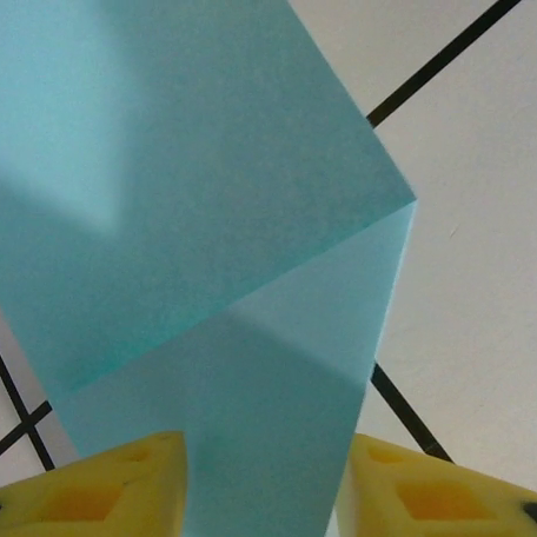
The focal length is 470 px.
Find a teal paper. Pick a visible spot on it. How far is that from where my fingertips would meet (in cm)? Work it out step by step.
Where the fingertips would meet: pixel (258, 455), depth: about 9.4 cm
Teal paper: pixel (141, 164), depth: about 10.8 cm
Forward = object depth - fingertip depth = 10.8 - 9.4 = 1.4 cm
Right of the fingertips: about -2.7 cm
Down from the fingertips: about -6.2 cm
Total distance = sqrt(forward^2 + right^2 + down^2) = sqrt(1.4^2 + (-2.7)^2 + (-6.2)^2) = 6.9 cm
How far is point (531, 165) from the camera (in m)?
0.103
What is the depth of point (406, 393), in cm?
10.9
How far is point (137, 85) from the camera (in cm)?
10.9
